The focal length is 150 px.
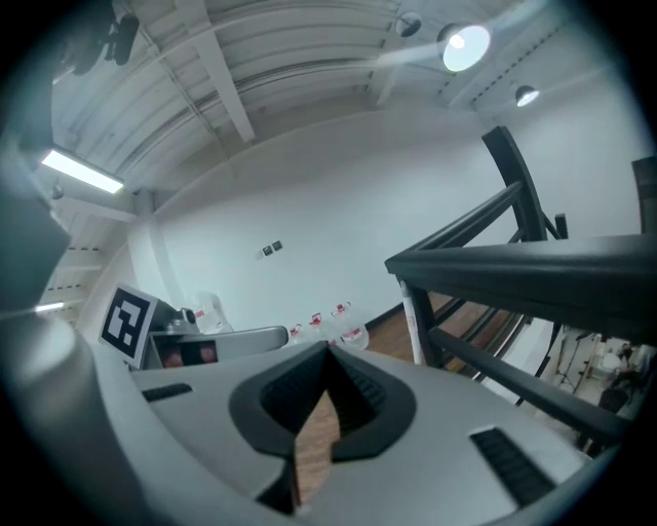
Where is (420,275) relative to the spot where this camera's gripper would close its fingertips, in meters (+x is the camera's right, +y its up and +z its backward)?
(0.193, 0.023, -0.183)

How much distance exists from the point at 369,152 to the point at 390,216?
35.15 inches

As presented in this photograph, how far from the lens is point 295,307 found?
1.66m

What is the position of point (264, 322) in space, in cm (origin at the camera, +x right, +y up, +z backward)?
(-73.2, -69.0, -161.5)

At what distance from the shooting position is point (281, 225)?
162.7 centimetres

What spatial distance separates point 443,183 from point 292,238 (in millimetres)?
2352

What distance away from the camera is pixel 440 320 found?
1.253ft

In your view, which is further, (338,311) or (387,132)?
(387,132)

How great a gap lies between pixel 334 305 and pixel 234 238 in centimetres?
134.6

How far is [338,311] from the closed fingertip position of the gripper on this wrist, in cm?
151.1

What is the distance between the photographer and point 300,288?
1662 mm

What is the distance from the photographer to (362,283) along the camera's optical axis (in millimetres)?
1746

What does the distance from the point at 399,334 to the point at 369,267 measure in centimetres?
79.2

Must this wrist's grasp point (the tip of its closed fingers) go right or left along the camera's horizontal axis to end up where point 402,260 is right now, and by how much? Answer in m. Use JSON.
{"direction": "right", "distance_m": 0.182}

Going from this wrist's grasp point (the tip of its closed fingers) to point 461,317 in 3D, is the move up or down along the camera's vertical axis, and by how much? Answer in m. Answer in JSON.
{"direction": "down", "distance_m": 0.463}

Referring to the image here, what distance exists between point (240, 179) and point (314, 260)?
1.29m

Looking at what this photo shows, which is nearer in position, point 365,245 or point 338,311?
point 338,311

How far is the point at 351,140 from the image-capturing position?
170.9 centimetres

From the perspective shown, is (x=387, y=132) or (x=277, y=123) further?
(x=387, y=132)

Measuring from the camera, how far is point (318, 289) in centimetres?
168.7

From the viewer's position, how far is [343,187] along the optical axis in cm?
170.4

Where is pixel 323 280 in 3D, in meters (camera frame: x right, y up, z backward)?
(-0.057, -0.219, -1.693)

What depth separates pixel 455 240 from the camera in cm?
38.0

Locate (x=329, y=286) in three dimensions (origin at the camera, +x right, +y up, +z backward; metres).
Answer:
(-0.001, -0.277, -1.699)

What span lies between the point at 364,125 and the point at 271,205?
1713mm
